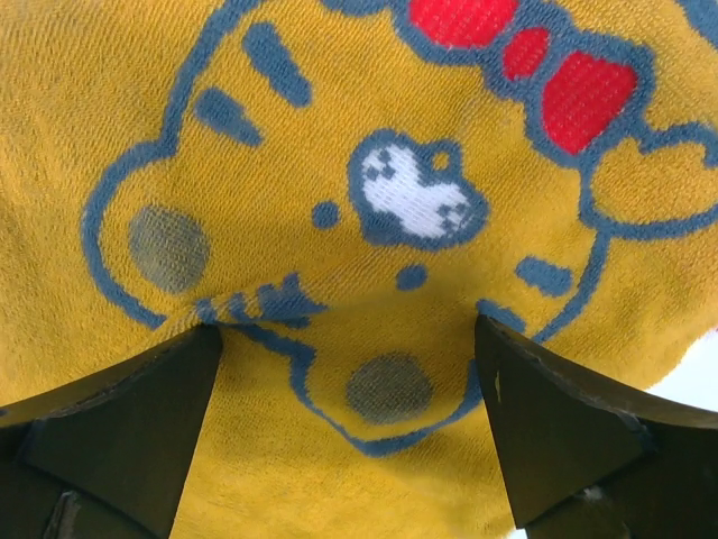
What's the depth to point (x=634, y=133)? 12.4cm
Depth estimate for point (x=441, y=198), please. 12.9cm
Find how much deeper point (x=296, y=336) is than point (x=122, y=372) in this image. 4.9cm
